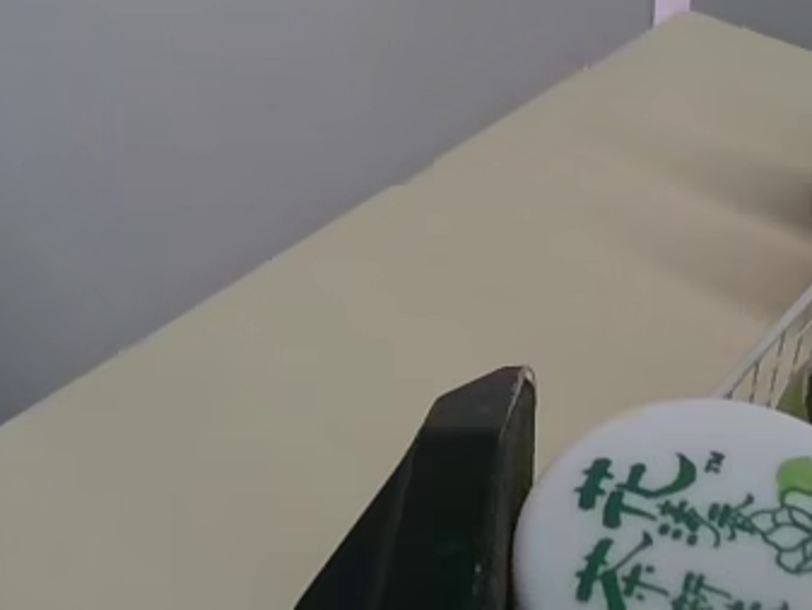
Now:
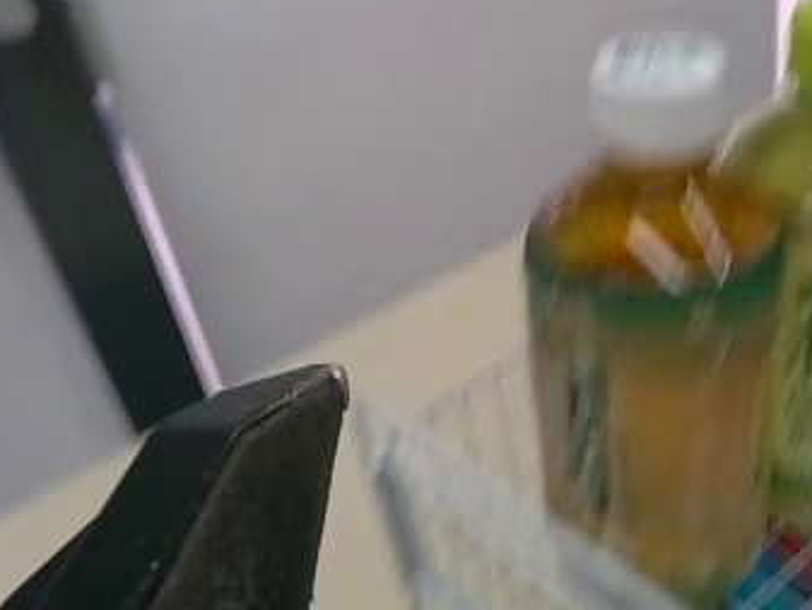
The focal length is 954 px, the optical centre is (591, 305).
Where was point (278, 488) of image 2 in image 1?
on the gripper
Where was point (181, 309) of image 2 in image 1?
out of view
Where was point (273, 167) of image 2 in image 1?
[37, 128]
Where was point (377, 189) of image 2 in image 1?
[184, 151]
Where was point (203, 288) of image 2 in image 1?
out of view
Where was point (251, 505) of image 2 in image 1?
on the gripper
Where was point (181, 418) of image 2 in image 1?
on the gripper
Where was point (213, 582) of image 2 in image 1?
on the gripper
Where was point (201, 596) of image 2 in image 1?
on the gripper
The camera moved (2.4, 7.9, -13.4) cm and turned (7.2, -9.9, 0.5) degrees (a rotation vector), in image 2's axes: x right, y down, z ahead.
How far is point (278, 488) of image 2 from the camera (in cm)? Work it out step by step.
Same point in image 1: it moves with the camera, so can't triangulate
Depth ~ 8.1 cm
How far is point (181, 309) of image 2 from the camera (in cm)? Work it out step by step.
Same point in image 1: out of view, so can't triangulate
Depth ~ 73.3 cm
